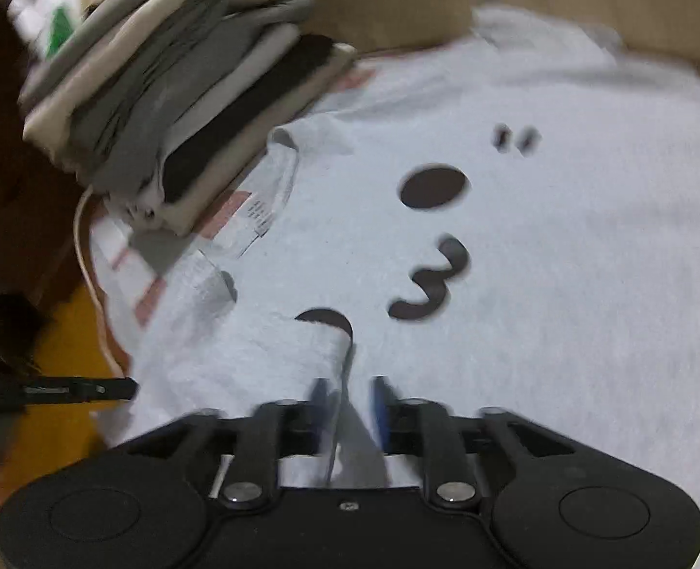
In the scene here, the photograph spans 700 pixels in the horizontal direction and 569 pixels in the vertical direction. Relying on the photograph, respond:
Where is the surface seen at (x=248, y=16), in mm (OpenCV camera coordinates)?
(-123, -337, 349)

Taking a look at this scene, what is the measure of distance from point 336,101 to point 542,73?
261mm

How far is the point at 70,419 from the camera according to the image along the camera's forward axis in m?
0.349

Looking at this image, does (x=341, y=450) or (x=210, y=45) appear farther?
(x=210, y=45)

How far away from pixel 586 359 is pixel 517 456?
9.0 cm

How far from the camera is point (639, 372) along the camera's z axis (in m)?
0.111

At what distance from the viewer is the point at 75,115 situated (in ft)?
0.830

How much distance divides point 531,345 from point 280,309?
0.155 meters

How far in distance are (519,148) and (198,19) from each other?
0.364 metres

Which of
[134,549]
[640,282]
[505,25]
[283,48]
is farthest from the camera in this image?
[283,48]

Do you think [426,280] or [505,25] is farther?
[505,25]

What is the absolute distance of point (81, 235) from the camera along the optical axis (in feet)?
1.864

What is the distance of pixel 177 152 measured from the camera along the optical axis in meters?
0.344

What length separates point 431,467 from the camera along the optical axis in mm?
63

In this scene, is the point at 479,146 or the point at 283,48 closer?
the point at 479,146

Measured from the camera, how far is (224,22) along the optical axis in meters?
0.333

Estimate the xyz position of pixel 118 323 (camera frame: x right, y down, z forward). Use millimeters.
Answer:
(-292, 45, 388)

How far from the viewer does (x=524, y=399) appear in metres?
0.132

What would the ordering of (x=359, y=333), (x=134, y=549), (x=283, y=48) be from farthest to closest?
(x=283, y=48)
(x=359, y=333)
(x=134, y=549)

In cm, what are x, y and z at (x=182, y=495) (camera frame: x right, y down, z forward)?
(-2.9, 3.6, 5.0)

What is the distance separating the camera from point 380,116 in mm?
332

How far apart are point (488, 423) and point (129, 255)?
57.3 cm
